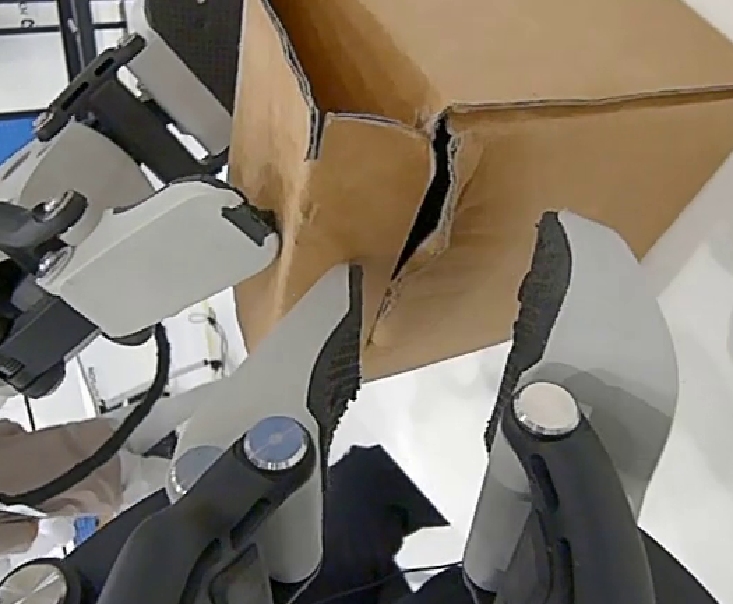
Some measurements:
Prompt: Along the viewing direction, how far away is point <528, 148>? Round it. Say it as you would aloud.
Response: eleven centimetres

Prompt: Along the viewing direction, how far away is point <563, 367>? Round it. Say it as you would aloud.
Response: nine centimetres

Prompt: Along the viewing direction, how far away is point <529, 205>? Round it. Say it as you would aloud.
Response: thirteen centimetres

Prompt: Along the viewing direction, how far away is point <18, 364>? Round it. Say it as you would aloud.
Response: fifteen centimetres

